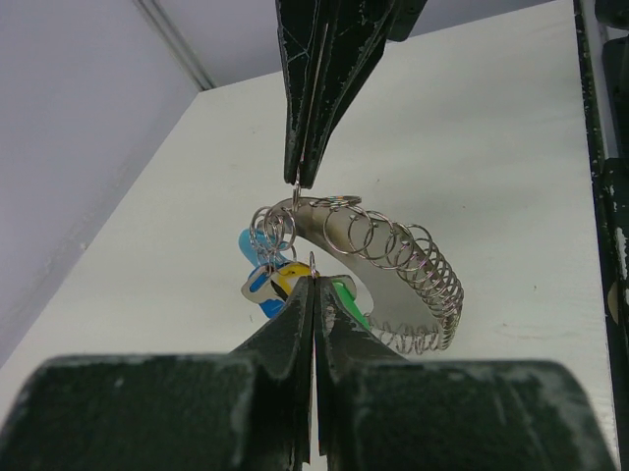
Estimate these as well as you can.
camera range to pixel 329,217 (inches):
7
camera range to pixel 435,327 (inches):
9
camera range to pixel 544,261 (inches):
12
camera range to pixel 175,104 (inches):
32
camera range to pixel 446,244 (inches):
14
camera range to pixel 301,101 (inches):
6
